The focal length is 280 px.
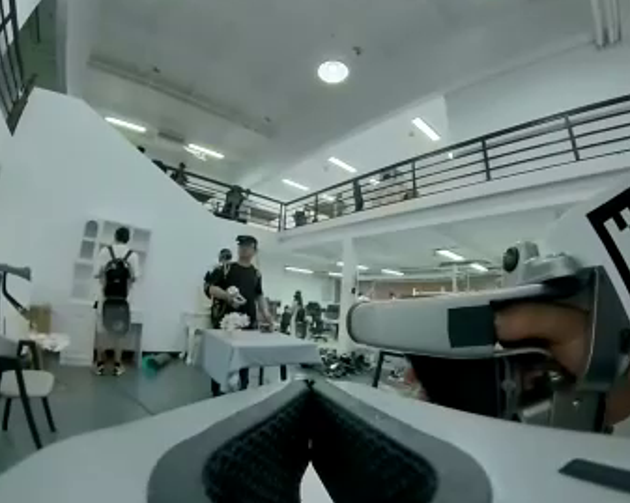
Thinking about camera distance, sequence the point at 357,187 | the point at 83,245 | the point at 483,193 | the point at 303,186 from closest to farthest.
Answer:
the point at 83,245, the point at 483,193, the point at 357,187, the point at 303,186

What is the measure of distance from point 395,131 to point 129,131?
8.127 m

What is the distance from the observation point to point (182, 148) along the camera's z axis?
8.703 metres

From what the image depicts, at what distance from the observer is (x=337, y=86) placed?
628.5cm

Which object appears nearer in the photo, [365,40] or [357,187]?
[365,40]

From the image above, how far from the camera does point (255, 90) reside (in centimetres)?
660.8

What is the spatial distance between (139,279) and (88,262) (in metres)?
0.780

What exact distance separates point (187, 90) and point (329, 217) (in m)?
5.150

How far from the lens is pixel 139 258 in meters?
3.904

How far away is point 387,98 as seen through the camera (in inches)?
231.31

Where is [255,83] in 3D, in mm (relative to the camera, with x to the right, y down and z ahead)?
(-1486, -4224, 6346)

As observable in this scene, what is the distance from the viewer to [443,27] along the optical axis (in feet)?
14.381

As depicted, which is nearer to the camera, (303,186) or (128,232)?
(128,232)

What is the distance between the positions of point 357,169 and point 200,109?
5.373 m

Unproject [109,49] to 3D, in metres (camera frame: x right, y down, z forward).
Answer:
(-4.811, -4.717, 4.809)

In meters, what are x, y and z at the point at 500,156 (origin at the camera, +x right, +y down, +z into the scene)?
(3.134, -1.583, 4.165)

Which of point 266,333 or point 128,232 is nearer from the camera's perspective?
point 266,333

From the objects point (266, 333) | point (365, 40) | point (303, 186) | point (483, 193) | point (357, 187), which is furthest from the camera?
point (303, 186)

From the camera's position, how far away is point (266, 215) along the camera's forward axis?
323.79 inches

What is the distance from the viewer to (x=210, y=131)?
8.297m

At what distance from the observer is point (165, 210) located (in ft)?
14.114

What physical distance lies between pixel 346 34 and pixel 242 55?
7.829ft

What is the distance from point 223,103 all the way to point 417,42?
5208 millimetres
